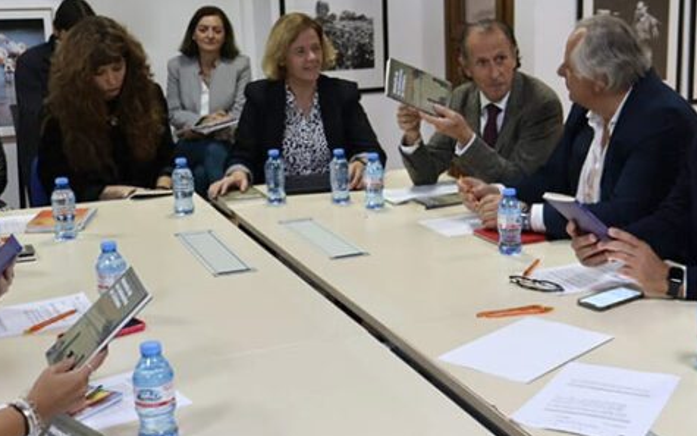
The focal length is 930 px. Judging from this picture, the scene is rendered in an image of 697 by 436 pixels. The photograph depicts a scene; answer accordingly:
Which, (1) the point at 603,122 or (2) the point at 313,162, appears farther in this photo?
(2) the point at 313,162

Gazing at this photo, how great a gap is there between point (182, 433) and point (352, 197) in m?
2.03

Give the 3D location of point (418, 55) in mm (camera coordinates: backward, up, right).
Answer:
(-6051, 1064, 461)

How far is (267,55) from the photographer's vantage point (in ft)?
13.3

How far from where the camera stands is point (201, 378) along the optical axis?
1.87 metres

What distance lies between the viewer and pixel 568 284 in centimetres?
235

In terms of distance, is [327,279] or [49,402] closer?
[49,402]

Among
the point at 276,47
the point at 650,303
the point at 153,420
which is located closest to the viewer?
the point at 153,420

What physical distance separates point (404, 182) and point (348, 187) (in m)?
0.34

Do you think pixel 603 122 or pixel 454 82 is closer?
pixel 603 122

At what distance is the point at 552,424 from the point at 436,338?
48 cm

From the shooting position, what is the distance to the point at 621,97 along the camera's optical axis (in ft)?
9.29

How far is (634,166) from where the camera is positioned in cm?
274

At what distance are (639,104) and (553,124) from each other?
0.84 metres

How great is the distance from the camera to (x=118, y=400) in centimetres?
175

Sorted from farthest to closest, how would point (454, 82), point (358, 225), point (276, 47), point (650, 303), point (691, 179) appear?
point (454, 82) > point (276, 47) > point (358, 225) > point (691, 179) > point (650, 303)

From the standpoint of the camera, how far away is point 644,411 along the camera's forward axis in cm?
159

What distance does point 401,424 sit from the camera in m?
1.61

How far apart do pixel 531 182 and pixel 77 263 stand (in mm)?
1560

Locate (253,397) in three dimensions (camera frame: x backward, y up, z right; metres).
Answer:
(-1.76, -0.34, -0.18)

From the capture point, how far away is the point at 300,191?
3756mm

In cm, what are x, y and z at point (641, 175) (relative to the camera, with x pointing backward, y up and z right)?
(-273, 13, 87)

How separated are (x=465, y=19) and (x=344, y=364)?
420 cm
